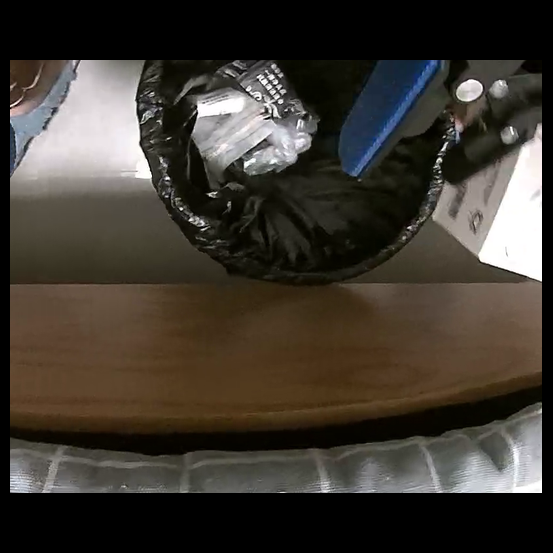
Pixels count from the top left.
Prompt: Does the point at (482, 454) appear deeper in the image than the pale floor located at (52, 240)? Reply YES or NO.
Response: NO

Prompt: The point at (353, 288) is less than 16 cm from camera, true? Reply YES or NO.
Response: NO

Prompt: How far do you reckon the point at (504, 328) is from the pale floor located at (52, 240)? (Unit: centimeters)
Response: ~56.2 cm

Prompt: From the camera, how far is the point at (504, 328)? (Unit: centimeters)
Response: 31.4 cm, roughly.

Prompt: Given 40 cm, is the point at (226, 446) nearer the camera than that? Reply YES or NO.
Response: YES

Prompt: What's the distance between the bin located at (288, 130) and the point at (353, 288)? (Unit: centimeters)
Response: Close to 23.7 cm.

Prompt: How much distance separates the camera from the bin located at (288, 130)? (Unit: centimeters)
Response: Around 48.8 cm.

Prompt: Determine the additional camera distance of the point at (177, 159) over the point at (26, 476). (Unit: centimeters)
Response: Around 19.2 cm deeper.

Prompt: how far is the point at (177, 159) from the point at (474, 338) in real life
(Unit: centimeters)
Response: ~27.3 cm

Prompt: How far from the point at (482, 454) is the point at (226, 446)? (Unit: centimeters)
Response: About 12.3 cm.

